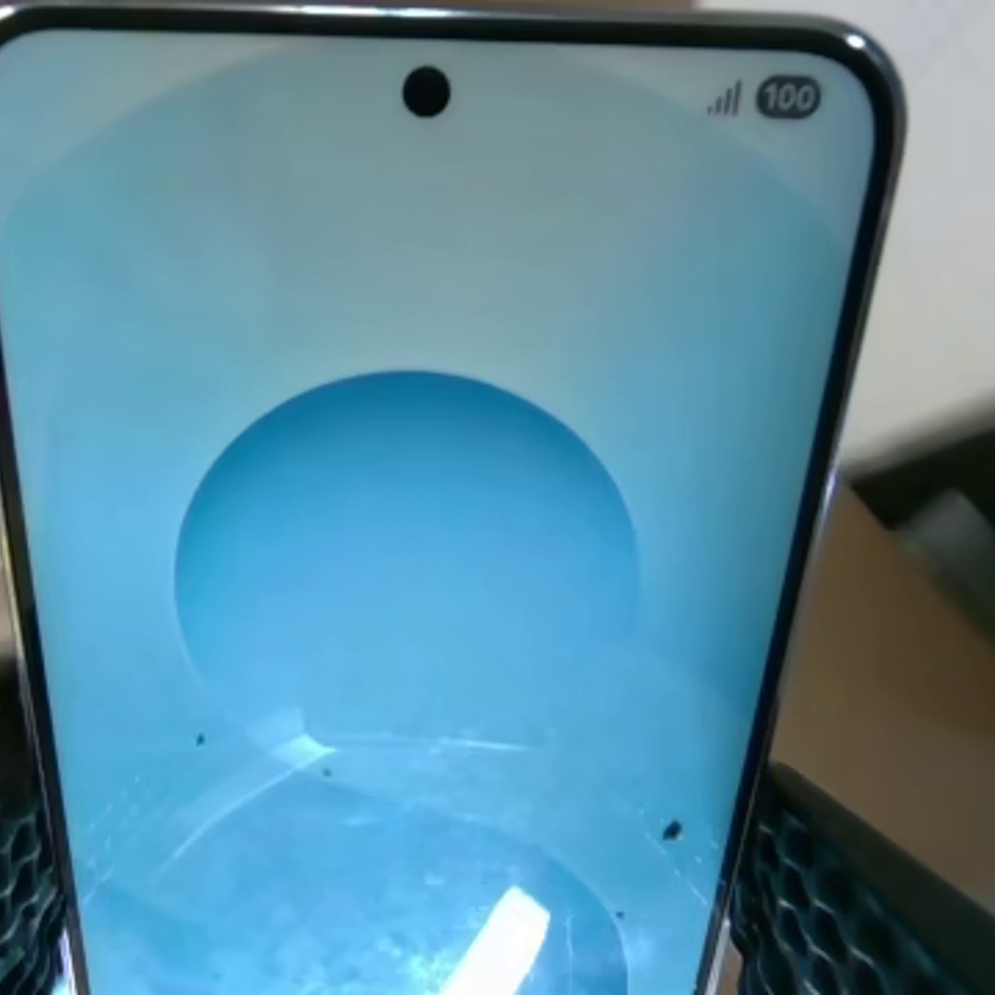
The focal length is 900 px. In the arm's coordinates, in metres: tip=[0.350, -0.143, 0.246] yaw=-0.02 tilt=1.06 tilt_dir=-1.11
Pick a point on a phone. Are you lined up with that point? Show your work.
Phone: at (424, 263)
Spot straight below the gripper: (375, 817)
Gap right in the picture ≈ 0.030 m
Gap up in the picture ≈ 0.039 m
Picture right, in the arm's axes = (cos(yaw), sin(yaw)) = (cos(-0.02), sin(-0.02)) = (1.000, -0.020)
Picture up, in the arm's axes = (-sin(yaw), cos(yaw)) = (0.020, 1.000)
Move = gap right · picture right + gap up · picture up = 0.030 · (1.000, -0.020) + 0.039 · (0.020, 1.000) = (0.031, 0.038) m
Target = tip + move = (0.350, -0.143) + (0.031, 0.038) = (0.381, -0.105) m
Length of the move = √(0.031² + 0.038²) = 0.049 m
Lined up (within 0.02 m)? 0.049 ≥ 0.02, so no
